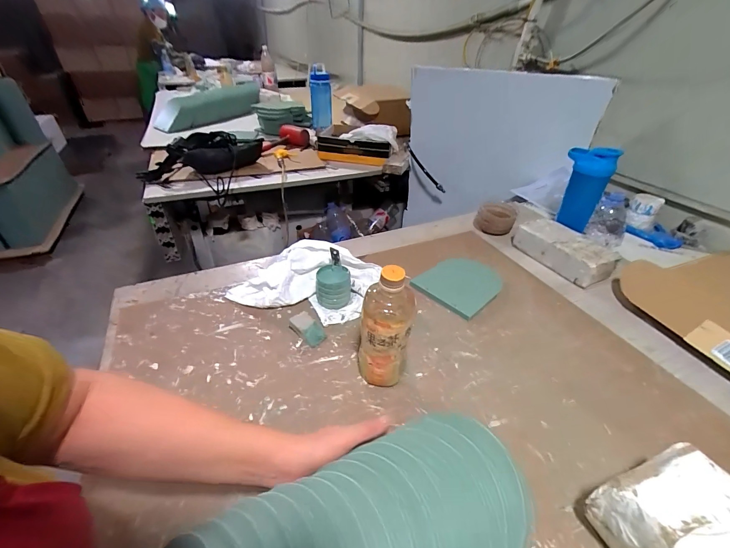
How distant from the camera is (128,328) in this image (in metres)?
0.591

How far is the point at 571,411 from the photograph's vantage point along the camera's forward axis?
49.7 centimetres

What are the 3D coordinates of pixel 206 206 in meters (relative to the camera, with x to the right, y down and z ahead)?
(-1.061, -0.450, 2.223)

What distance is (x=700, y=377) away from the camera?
547 millimetres

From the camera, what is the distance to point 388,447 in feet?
1.027

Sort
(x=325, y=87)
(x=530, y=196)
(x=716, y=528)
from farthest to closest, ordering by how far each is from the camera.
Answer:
1. (x=325, y=87)
2. (x=530, y=196)
3. (x=716, y=528)

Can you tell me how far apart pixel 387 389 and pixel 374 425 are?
16.5 centimetres

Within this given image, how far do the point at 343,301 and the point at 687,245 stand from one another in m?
0.932

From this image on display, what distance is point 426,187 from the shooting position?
1468mm

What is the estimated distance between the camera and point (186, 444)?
0.313 m

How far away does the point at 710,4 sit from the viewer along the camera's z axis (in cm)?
80.9

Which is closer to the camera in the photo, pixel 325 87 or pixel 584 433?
pixel 584 433

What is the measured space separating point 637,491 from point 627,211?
86.2 cm

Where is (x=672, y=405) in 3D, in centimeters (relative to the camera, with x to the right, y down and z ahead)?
(45.8, 19.7, 49.4)

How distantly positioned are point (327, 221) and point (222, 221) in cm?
50.9

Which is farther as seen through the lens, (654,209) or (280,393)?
(654,209)

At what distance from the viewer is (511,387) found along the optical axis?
0.526 metres

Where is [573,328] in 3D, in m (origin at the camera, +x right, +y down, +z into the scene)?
(0.405, 0.105, 0.642)

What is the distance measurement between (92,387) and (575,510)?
530mm

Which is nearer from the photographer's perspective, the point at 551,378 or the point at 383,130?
the point at 551,378

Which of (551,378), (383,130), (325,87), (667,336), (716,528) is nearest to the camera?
(716,528)

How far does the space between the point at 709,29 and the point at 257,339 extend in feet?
4.320

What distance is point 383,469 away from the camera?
29.7 centimetres
